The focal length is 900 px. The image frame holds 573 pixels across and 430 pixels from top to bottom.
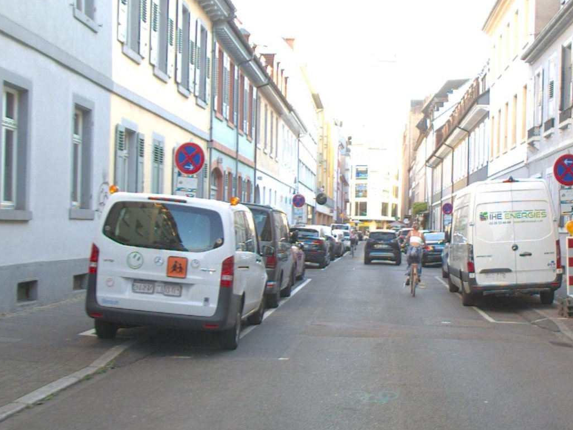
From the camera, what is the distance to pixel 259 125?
1708 inches

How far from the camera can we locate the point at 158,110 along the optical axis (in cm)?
2279

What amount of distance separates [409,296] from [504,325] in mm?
5770

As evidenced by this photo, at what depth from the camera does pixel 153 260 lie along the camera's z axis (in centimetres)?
1112

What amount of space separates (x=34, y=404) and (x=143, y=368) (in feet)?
7.94

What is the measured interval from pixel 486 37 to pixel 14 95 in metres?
37.7

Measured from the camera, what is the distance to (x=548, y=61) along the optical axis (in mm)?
31538

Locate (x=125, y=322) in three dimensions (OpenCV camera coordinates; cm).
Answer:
(-195, 125, 1109)

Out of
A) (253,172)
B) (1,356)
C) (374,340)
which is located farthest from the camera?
(253,172)

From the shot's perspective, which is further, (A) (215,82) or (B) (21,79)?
(A) (215,82)

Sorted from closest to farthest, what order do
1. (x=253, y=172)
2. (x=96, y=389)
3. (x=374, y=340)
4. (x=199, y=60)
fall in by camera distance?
(x=96, y=389)
(x=374, y=340)
(x=199, y=60)
(x=253, y=172)

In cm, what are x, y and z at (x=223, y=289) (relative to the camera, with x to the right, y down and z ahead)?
(-77, 87, 1105)

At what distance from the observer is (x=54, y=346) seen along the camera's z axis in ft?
37.0

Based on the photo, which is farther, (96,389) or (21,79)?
(21,79)

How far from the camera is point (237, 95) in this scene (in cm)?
3560

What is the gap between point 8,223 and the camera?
13.7 metres

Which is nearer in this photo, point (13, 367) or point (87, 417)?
point (87, 417)

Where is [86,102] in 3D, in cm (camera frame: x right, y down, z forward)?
(-378, -202, 1733)

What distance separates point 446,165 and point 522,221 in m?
57.0

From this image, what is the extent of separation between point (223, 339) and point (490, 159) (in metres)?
36.7

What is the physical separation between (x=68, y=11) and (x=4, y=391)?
9.09 metres

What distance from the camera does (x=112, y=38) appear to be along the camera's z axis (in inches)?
744

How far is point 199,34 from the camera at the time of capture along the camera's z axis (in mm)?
27657
